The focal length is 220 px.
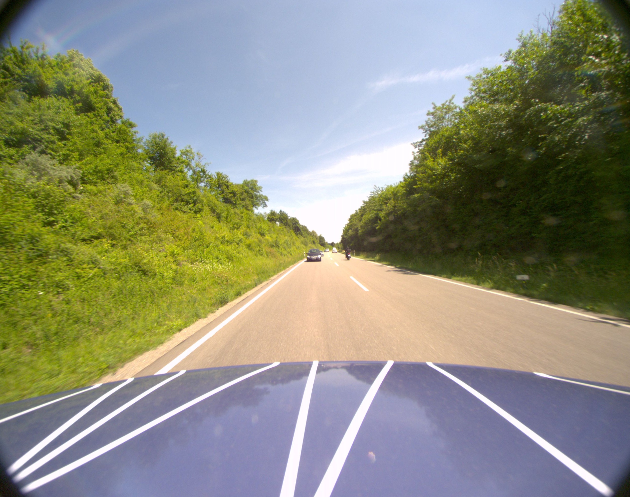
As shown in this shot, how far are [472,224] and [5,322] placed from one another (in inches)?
782

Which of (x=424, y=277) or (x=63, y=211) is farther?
(x=424, y=277)

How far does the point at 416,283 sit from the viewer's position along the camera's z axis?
10.1 meters

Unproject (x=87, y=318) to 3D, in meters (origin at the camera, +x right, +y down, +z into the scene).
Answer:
(-5.74, 1.70, 5.56)

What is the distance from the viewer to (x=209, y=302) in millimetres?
7605

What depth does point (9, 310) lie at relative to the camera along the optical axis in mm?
4840

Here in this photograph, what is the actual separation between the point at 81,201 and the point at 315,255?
1951 centimetres

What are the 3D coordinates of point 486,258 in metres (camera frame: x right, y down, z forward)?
(10.37, 0.46, 13.47)

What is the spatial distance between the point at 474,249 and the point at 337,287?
1117 cm

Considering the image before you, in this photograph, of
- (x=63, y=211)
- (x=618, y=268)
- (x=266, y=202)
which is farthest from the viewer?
(x=266, y=202)

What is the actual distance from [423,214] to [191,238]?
20447 mm

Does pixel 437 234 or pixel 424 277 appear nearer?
pixel 424 277

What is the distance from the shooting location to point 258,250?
29.9 meters

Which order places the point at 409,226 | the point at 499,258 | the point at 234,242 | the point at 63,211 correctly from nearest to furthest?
the point at 63,211 < the point at 499,258 < the point at 234,242 < the point at 409,226

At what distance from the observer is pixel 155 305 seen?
745 cm

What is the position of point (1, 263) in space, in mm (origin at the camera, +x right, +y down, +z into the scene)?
(-7550, 296, 5310)

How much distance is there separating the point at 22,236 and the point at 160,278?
12.9 feet

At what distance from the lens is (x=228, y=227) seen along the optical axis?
114 feet

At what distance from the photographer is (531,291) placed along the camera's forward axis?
23.2 ft

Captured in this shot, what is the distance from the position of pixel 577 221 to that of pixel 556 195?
50.4 inches

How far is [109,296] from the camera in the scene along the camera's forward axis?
7027mm

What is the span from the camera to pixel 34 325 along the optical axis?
4.97 metres

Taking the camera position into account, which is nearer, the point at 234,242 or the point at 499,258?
the point at 499,258
